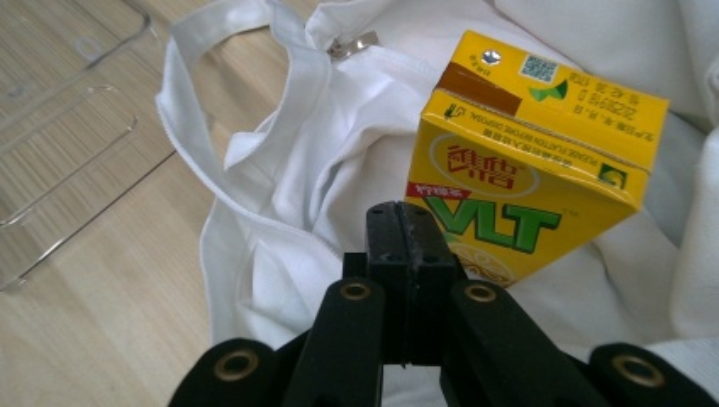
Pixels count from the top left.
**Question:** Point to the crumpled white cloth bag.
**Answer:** (289,195)

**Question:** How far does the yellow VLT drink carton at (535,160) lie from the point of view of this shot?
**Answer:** About 4.0 inches

